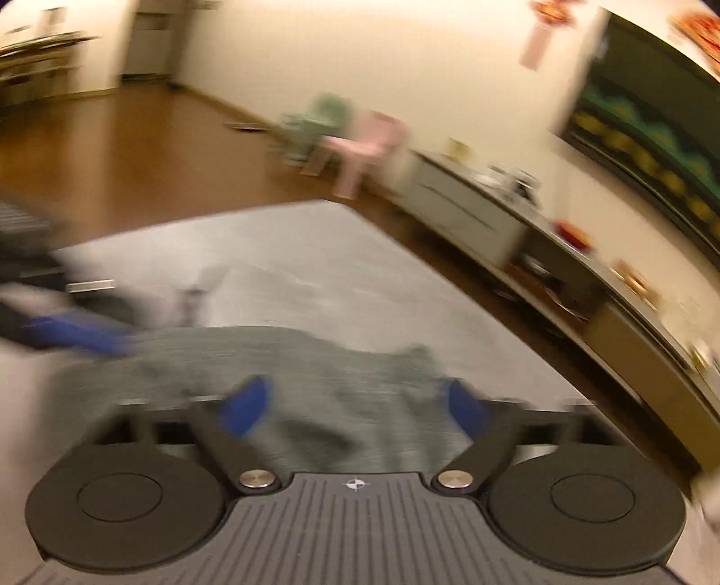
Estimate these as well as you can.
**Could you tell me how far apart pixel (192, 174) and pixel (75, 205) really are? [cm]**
57.8 centimeters

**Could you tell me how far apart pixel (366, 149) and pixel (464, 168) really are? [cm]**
56.6 centimeters

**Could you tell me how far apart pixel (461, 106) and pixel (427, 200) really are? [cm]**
62.1 centimeters

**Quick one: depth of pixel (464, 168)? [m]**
1.433 meters

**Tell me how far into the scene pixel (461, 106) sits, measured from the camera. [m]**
1.515 meters

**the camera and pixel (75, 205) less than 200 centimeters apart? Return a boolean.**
true

